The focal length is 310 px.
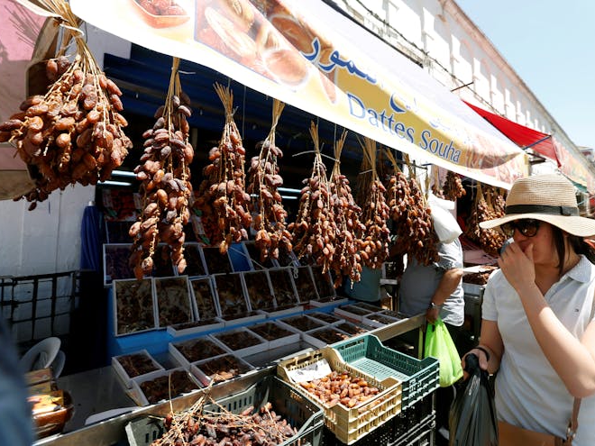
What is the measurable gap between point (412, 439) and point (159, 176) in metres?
2.46

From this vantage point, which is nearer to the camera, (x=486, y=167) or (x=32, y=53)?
(x=32, y=53)

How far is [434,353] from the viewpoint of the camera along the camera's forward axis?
3.04 m

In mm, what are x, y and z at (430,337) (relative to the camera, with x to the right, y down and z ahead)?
(1431, 1228, 3205)

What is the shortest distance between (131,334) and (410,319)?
9.00ft

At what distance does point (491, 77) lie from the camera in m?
10.4

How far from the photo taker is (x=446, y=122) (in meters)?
2.78

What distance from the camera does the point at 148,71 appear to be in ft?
8.76

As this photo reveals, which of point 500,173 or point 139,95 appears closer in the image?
point 139,95

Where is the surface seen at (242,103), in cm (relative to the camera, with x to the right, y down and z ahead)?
(-57, -124, 321)

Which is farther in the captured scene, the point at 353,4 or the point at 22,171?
the point at 353,4

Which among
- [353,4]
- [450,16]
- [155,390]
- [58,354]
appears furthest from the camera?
[450,16]

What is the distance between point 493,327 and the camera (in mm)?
1820

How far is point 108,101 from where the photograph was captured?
4.98 ft

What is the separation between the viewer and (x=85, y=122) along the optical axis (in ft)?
4.34

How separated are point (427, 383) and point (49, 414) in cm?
232

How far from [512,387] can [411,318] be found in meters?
1.59

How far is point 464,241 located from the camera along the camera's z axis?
6924mm

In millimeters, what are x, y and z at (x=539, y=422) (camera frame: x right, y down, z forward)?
(1221, 1004, 1476)

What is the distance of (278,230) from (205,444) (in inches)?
51.2

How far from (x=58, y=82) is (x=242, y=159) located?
93cm

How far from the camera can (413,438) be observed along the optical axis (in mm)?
2212

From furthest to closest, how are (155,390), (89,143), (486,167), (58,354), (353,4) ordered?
1. (353,4)
2. (486,167)
3. (58,354)
4. (155,390)
5. (89,143)
